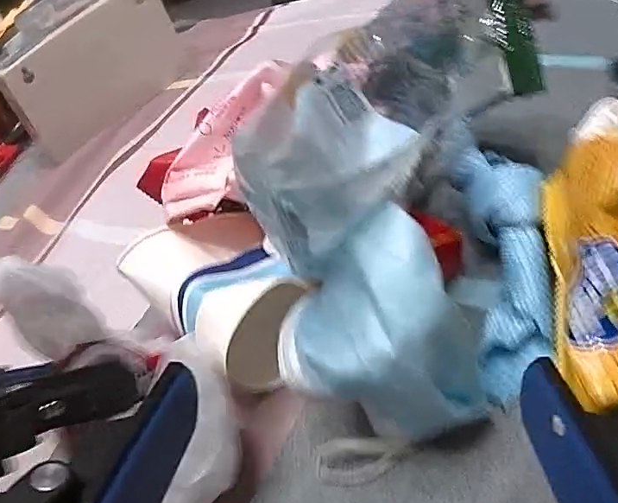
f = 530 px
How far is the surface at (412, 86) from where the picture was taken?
around 16.5 cm
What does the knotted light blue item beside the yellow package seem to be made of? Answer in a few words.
Woven or knitted fabric
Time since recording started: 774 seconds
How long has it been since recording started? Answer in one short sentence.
It has been 774 seconds since recording started.
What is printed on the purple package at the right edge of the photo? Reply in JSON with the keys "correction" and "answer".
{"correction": "The package at the right edge is yellow, not purple.", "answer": "A blue and white label"}
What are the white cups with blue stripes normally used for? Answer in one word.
Drinking
